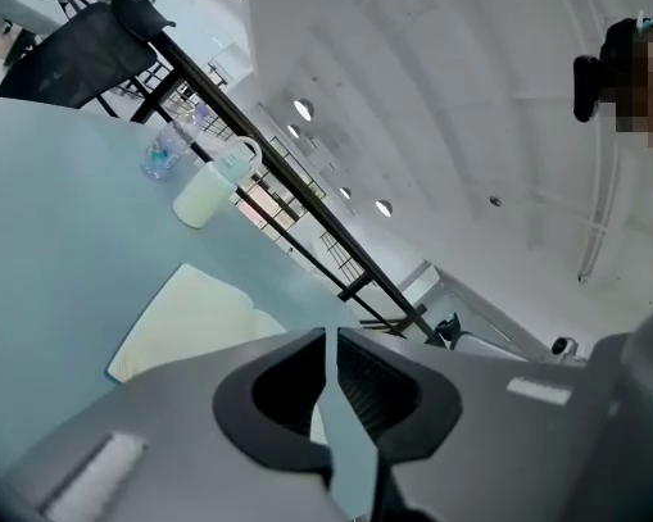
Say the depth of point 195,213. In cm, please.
34.6 centimeters
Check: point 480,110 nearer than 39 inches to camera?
no
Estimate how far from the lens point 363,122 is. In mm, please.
4171 millimeters
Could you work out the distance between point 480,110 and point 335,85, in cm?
349.3 centimeters
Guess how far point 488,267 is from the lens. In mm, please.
3336 millimeters
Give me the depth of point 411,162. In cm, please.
413.8 centimeters
